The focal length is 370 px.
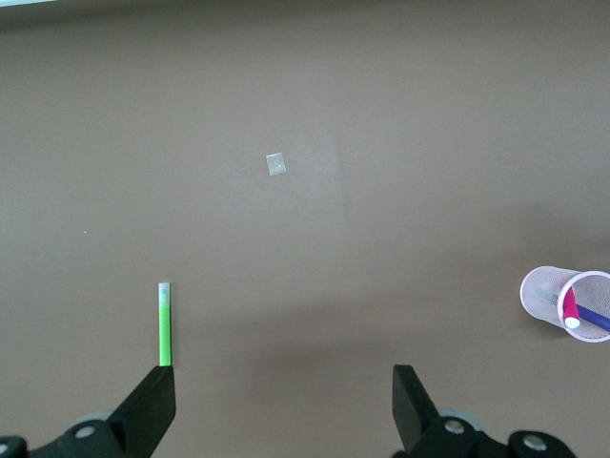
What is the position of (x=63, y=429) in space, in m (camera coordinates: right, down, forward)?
(-0.373, 0.300, 0.558)

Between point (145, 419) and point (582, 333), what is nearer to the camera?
point (145, 419)

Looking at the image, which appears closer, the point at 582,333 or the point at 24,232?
the point at 582,333

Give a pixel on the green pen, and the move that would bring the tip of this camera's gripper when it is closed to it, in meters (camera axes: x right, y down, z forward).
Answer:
[166, 323], offset (-0.202, 0.074, 0.388)

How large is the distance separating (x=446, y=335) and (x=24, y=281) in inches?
25.47

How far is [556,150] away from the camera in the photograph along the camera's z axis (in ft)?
1.82

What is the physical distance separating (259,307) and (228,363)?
9.7cm

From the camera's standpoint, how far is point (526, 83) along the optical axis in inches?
21.80

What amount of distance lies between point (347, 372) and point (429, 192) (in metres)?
0.30

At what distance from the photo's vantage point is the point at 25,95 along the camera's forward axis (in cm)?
55.4

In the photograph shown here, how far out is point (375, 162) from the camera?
0.56m

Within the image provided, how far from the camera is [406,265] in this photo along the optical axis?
1.826ft

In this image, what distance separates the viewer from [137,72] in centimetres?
55.4

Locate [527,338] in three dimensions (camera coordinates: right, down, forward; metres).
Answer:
(0.335, 0.160, 0.559)

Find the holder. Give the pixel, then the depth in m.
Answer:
[563, 301], 0.488 m

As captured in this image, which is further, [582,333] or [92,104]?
[92,104]

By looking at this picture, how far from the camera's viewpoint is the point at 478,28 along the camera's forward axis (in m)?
0.55

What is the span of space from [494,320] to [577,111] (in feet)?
1.12

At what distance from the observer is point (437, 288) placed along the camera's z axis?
0.56 m
